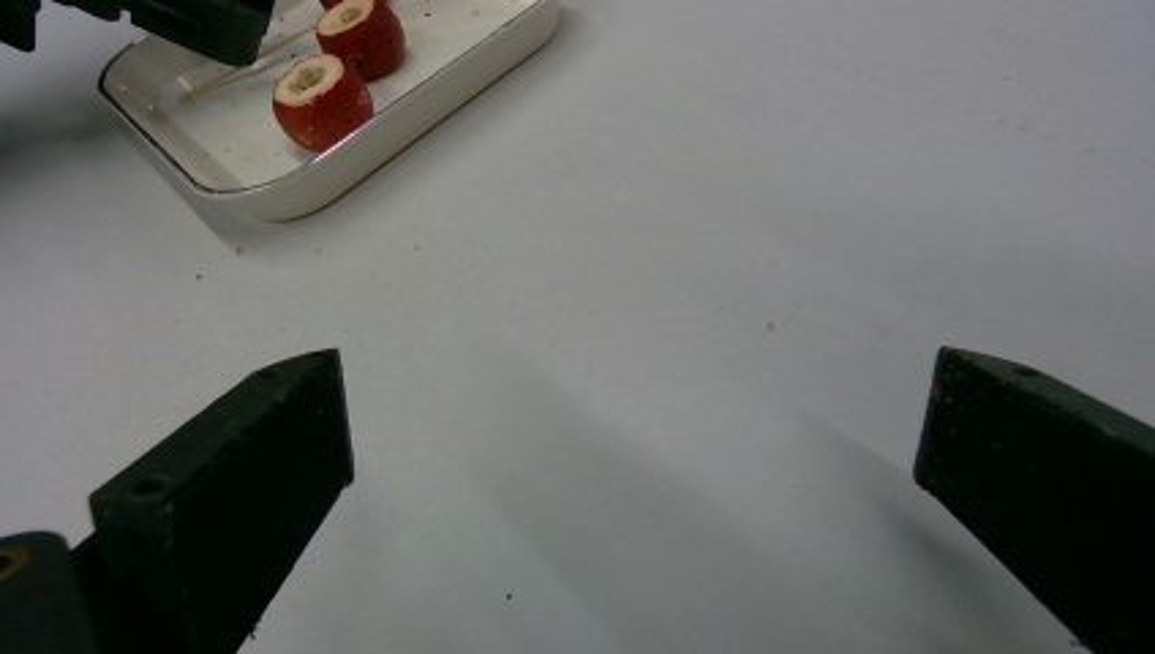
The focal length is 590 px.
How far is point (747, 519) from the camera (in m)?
0.107
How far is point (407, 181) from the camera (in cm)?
18.4
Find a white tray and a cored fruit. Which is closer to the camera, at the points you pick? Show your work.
White tray: at (213, 143), depth ~ 21.5 cm
Cored fruit: at (322, 102), depth ~ 18.1 cm
Compare the depths: 18.1 < 21.5
Closer to the camera: cored fruit
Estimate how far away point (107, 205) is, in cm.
21.0
